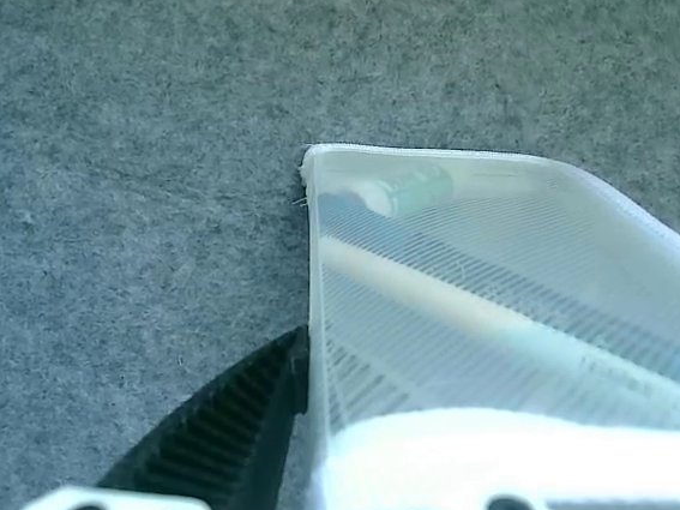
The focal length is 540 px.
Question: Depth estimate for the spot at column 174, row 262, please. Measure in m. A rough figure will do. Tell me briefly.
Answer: Looks like 0.25m.

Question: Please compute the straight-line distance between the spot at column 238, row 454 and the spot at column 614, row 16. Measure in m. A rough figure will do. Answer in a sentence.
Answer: It comes to 0.25m.

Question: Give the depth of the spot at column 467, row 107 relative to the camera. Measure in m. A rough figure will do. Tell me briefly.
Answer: 0.25m from the camera.

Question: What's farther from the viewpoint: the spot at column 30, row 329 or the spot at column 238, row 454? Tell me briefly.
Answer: Farther: the spot at column 30, row 329

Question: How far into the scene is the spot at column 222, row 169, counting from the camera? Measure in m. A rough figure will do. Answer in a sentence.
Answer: I'd say 0.25m.

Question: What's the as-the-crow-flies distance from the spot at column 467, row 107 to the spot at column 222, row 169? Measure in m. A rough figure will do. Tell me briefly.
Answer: About 0.11m apart.

